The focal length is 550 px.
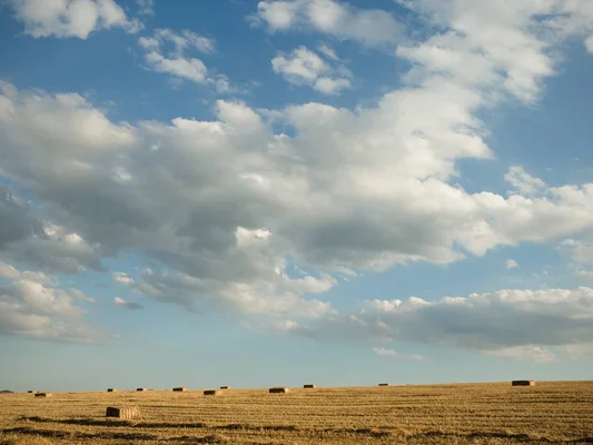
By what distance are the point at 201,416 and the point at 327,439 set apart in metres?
11.3

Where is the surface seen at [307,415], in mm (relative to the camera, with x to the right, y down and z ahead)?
(591, 10152, 28609)

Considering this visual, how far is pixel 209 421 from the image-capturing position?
27.7 m

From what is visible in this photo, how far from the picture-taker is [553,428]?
21.3m

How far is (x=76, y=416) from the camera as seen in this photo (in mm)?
32496

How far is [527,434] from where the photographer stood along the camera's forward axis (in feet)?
65.7

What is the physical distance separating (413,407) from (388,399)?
5724mm

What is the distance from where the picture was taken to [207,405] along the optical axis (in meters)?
36.9

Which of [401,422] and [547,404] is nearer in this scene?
[401,422]

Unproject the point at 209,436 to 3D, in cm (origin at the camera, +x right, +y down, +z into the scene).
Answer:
(-355, 879, 2242)

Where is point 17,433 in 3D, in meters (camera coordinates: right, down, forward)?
(-13.87, 10.50, 27.42)

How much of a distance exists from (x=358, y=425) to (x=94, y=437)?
11.6m

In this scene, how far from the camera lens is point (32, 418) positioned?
32.2 m

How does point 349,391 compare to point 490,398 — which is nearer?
point 490,398

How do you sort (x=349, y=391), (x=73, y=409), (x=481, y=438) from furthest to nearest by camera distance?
(x=349, y=391) → (x=73, y=409) → (x=481, y=438)

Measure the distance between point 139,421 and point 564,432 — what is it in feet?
66.4

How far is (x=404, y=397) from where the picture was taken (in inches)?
1488

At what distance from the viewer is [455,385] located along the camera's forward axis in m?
50.3

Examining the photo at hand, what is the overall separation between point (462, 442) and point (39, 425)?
22.1m

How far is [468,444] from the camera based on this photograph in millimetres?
18634

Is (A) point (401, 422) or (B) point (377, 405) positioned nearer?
(A) point (401, 422)

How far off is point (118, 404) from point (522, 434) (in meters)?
29.5

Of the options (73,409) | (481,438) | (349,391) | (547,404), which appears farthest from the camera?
(349,391)
